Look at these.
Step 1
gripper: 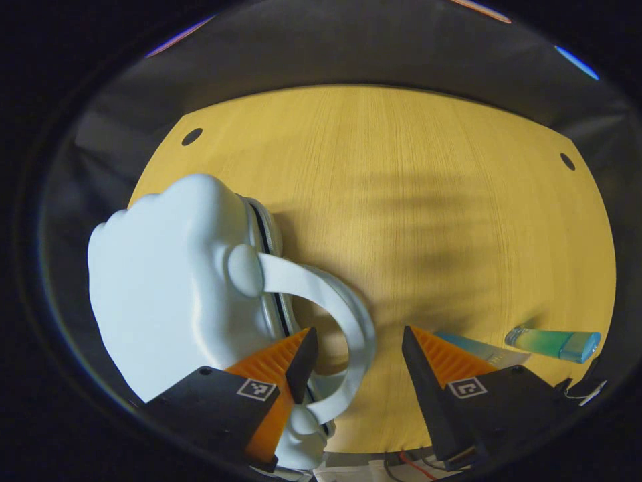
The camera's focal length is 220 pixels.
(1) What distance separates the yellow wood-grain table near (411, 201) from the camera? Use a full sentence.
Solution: Along the camera's viewing axis, the yellow wood-grain table near (411, 201) is 8.3 inches out.
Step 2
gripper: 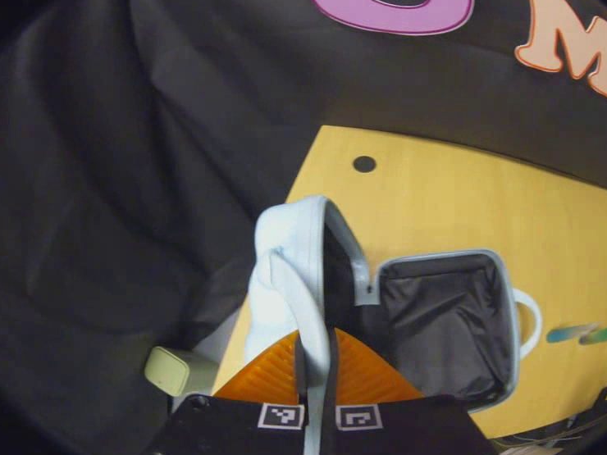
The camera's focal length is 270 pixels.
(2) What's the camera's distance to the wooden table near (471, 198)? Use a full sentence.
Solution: The distance between the lens and the wooden table near (471, 198) is 19.7 inches.
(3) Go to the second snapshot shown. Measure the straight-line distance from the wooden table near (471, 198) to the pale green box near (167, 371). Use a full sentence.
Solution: In the real scene, the wooden table near (471, 198) and the pale green box near (167, 371) are separated by 45.8 inches, point to point.
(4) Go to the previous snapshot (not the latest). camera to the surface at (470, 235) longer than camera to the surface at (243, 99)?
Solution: no
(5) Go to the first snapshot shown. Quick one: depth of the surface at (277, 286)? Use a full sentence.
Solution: Measured from the camera, the surface at (277, 286) is 4.8 inches away.
